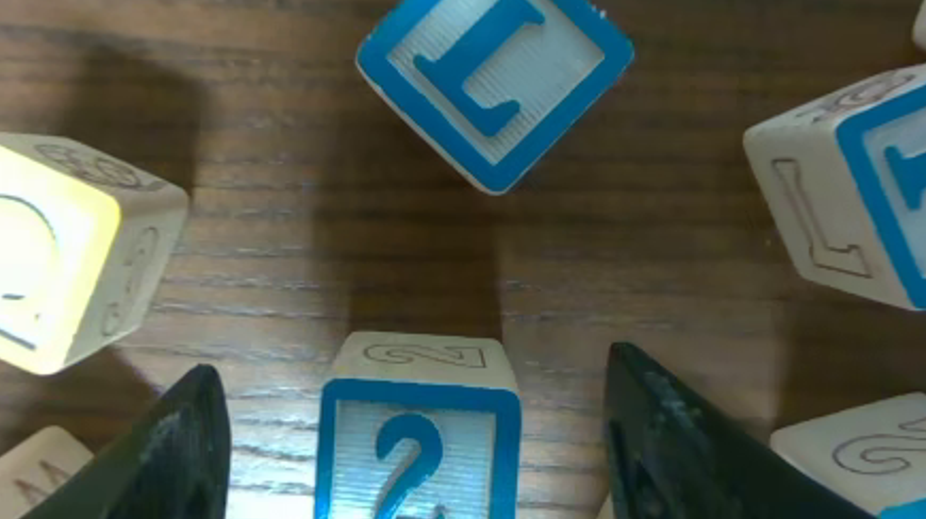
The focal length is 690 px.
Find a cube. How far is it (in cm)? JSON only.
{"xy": [420, 407], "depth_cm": 9.8}
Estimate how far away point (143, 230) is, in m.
0.115
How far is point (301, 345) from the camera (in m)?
0.131
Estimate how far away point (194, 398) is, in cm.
8.3
